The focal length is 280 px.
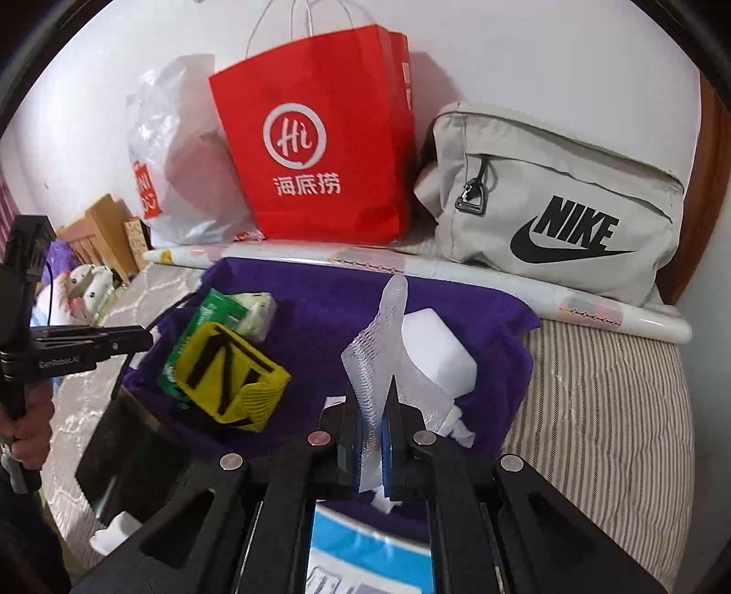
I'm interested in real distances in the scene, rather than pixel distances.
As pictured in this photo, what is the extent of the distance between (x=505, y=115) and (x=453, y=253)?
16.3 centimetres

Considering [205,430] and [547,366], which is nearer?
[205,430]

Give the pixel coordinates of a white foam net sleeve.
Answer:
(379, 347)

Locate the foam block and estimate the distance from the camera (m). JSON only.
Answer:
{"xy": [434, 347], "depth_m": 0.199}

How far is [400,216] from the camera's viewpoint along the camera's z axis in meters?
0.33

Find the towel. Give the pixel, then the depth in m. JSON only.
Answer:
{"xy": [320, 292], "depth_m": 0.289}

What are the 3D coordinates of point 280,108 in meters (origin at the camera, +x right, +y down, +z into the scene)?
(-0.103, -0.226, 0.244)

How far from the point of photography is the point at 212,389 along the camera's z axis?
8.21 inches

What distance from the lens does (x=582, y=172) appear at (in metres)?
0.19

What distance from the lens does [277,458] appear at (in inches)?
2.69

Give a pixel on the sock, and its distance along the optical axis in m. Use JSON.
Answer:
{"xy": [228, 370], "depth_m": 0.216}

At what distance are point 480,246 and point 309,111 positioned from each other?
0.766 feet

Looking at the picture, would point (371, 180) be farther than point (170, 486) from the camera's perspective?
Yes

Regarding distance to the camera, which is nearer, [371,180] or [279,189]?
[371,180]

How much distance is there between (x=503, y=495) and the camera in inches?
2.11

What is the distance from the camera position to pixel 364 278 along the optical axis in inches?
10.80

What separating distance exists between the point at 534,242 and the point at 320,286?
223 millimetres

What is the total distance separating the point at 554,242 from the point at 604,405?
0.541 feet

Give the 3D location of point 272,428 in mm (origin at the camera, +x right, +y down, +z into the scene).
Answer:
(-81, 96, 206)

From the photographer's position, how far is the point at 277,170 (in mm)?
310

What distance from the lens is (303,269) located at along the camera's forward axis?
0.29 metres
